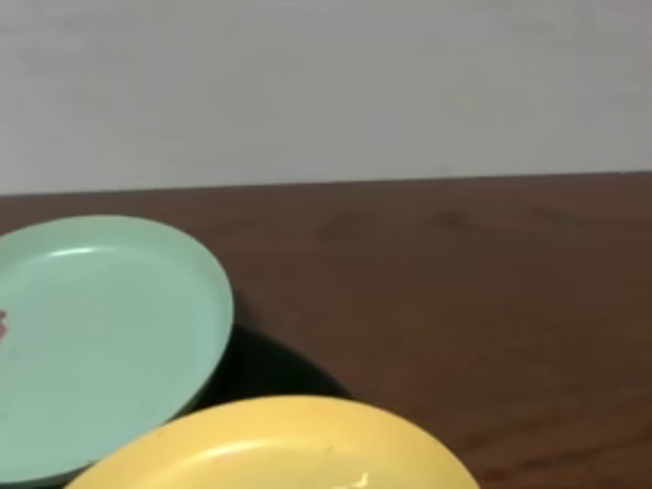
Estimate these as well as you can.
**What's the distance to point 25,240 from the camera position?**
42.7 centimetres

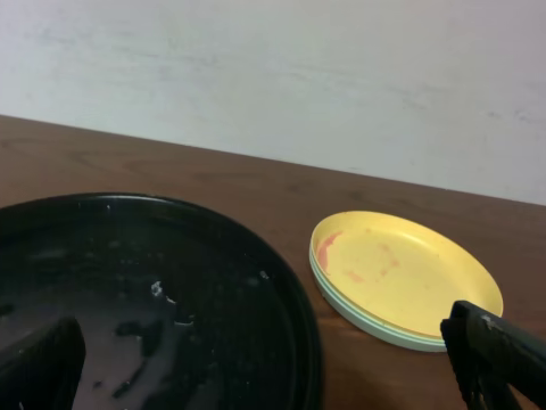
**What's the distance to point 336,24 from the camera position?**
51.5 centimetres

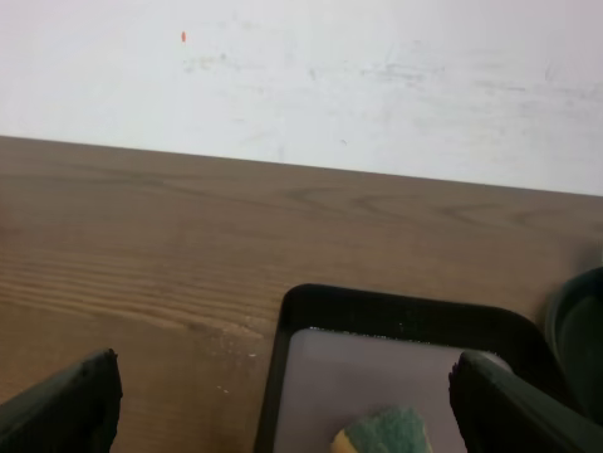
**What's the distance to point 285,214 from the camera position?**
48.1 centimetres

